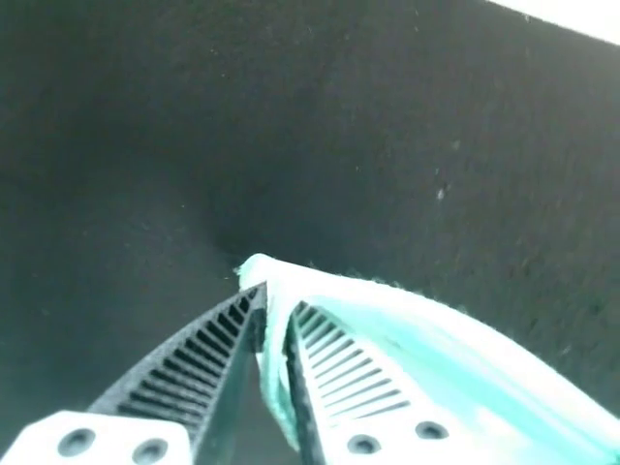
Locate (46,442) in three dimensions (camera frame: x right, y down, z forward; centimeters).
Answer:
(-4.0, 3.4, 7.0)

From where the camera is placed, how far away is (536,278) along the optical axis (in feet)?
0.908

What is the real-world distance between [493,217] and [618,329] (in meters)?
0.104

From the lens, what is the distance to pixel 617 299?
0.278m

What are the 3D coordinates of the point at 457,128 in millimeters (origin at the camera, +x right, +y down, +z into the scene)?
(103, -64, 288)

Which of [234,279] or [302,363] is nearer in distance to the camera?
[302,363]

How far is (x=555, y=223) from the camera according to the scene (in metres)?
0.283

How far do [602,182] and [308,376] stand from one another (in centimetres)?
28.5

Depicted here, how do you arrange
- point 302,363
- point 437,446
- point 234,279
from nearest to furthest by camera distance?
point 437,446
point 302,363
point 234,279

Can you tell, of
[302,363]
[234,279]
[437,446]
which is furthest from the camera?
[234,279]

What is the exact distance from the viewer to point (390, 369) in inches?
3.67

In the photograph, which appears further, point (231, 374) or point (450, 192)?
point (450, 192)

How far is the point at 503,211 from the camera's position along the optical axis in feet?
0.924

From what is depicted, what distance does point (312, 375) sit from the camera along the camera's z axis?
94 millimetres

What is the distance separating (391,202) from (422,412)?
20.7 cm

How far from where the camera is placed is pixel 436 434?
0.253ft

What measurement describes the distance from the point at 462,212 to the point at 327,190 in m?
0.087

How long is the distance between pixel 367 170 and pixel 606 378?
19.5cm

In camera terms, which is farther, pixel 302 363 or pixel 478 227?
pixel 478 227

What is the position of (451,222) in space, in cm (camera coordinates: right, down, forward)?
(9.6, -0.3, 27.8)

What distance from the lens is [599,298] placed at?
27.7cm

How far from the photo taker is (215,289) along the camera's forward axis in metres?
0.258

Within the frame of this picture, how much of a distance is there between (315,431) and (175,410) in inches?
1.07
